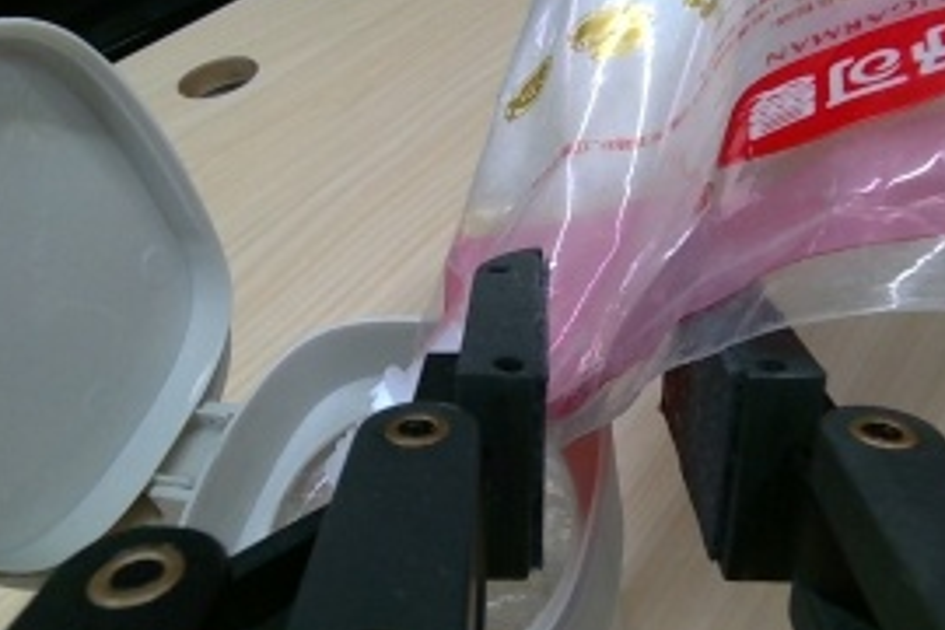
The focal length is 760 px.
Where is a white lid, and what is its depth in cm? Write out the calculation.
Pixel: (22, 288)
Endpoints: (22, 22), (22, 572)
Apparent size = 572 - 22 = 550 px
Actual size ≈ 8.4 cm
Depth = focal length * actual size / apparent size = 760 * 8.4 / 550 = 11.6 cm
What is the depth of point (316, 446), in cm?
16.3
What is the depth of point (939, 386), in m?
0.261
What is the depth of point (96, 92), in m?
0.129
